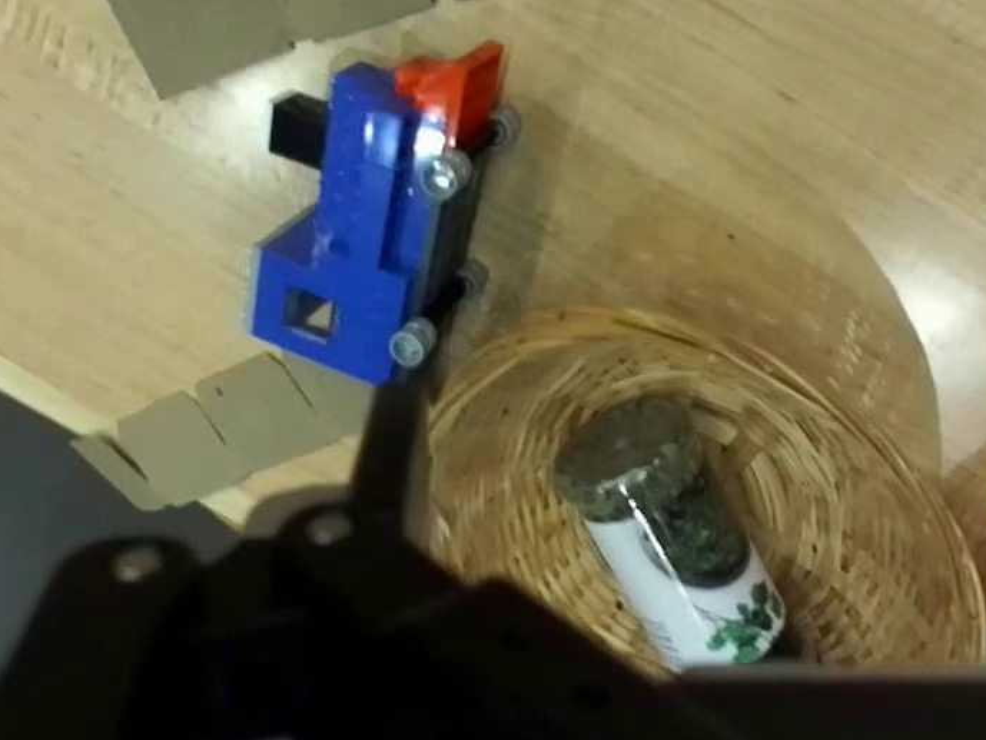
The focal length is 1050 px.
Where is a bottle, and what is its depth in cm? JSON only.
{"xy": [631, 477], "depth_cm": 33.0}
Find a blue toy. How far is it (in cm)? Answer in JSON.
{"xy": [358, 262], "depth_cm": 30.8}
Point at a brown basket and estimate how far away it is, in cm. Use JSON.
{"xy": [847, 524], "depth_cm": 36.1}
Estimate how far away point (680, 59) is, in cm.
31.2
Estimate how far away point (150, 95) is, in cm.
36.1
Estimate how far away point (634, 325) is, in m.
0.345
